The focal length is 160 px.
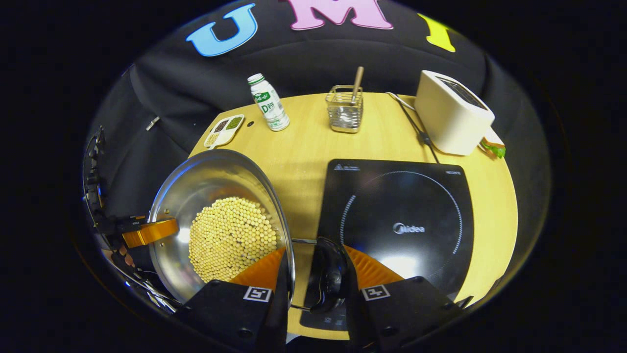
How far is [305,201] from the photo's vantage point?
0.313m

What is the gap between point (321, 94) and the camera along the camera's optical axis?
0.521m

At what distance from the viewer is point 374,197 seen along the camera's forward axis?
0.768 ft

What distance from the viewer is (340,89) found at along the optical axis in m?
0.569

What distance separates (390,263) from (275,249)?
6.31 inches

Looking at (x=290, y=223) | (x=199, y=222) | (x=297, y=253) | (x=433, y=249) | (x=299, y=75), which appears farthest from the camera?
(x=299, y=75)

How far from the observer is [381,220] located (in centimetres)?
21.3

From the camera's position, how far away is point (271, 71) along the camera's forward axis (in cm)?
47.7

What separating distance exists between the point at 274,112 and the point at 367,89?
0.439 metres

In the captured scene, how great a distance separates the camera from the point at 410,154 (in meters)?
0.312

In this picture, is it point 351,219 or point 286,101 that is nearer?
point 351,219

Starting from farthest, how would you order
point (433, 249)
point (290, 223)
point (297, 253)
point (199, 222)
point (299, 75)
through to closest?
1. point (299, 75)
2. point (290, 223)
3. point (297, 253)
4. point (199, 222)
5. point (433, 249)

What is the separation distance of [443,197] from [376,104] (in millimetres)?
390

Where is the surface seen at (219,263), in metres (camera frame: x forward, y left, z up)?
(0.161, 0.134, -0.132)

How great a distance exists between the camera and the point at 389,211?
0.710 feet

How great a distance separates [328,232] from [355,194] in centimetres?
7.9

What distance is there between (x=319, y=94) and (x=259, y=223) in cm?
56.6

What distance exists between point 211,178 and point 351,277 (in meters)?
0.217

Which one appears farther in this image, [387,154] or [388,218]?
[387,154]

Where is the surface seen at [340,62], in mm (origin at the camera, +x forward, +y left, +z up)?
(439, -102, 518)

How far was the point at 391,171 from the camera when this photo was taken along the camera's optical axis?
0.250 metres

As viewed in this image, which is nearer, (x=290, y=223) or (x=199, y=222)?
(x=199, y=222)

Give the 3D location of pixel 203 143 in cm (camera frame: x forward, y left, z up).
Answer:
(54.1, 48.4, 17.9)
